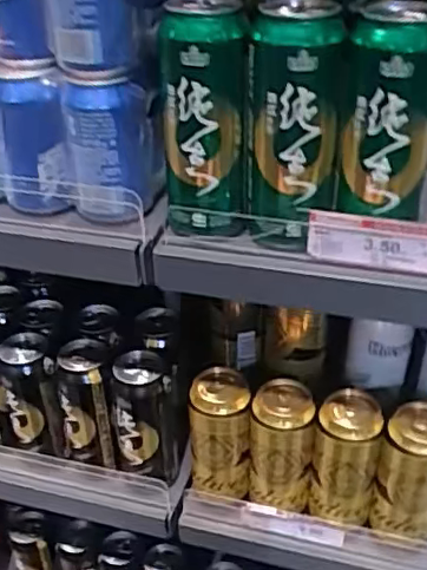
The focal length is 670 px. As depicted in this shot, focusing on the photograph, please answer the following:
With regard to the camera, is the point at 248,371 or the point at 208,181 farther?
the point at 248,371

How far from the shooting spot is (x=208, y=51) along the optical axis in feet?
1.543

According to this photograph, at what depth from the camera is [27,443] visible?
782mm

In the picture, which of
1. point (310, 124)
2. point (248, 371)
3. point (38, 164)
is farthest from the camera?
point (248, 371)

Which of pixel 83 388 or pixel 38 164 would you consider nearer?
pixel 38 164

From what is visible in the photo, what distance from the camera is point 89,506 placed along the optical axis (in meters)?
0.776

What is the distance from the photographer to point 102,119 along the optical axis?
0.525 meters

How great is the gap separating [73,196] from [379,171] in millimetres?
244

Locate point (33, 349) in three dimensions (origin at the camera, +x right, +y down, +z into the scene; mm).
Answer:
(-198, 72, 737)

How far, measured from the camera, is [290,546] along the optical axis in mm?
709

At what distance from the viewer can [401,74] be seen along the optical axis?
433 millimetres

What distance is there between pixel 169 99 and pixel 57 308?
1.267 feet

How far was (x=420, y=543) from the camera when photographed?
665 millimetres

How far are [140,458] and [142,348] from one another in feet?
0.402

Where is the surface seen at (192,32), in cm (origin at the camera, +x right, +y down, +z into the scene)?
(-1.4, -17.2, 48.0)

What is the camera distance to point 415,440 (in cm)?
60.9

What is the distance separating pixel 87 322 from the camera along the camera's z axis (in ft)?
2.561

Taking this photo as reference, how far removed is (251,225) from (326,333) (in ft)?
0.675

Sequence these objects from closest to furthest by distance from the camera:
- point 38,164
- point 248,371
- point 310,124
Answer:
point 310,124
point 38,164
point 248,371

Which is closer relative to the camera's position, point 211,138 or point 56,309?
point 211,138

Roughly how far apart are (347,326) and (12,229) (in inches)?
13.03

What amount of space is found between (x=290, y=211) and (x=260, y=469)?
0.298 metres

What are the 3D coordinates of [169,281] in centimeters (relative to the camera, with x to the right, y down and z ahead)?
(-3.6, -0.3, 54.5)
